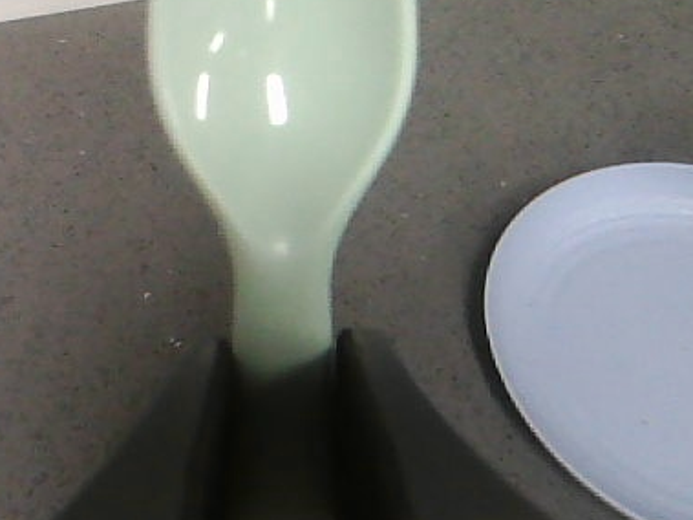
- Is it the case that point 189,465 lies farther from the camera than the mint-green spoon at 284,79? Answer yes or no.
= no
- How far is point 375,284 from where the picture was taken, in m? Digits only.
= 0.519
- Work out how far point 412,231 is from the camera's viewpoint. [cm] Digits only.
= 54.4
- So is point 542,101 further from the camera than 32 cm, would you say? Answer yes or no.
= yes
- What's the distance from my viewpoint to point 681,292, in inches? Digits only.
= 20.2
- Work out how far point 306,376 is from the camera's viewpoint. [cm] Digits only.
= 11.6
